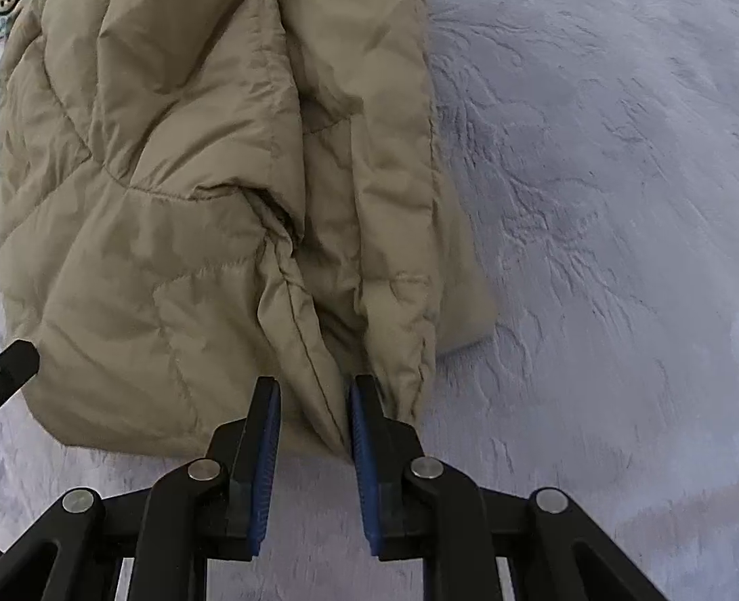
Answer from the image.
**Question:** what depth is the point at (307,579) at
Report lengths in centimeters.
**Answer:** Estimated at 23.0 centimeters.

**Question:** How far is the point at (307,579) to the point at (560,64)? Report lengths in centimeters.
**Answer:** I get 34.5 centimeters.

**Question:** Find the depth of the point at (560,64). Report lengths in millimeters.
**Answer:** Depth: 192 millimeters.

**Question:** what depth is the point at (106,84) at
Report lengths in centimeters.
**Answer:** Close to 14.2 centimeters.

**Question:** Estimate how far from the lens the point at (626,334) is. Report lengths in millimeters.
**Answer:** Looks like 172 millimeters.

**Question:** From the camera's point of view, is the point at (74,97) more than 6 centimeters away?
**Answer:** yes

